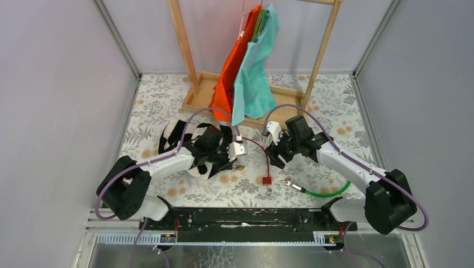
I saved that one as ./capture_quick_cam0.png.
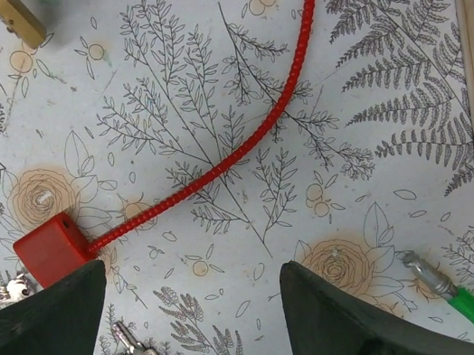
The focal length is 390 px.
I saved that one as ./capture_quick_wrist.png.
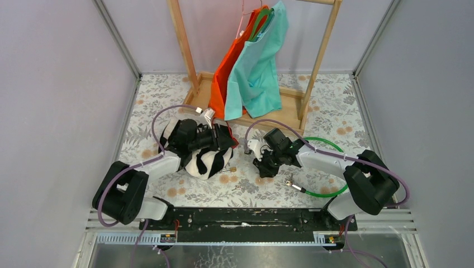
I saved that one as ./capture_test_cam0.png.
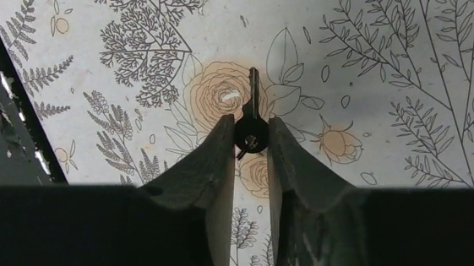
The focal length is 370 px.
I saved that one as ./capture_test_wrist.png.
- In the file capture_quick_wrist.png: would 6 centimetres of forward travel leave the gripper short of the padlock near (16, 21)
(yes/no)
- yes
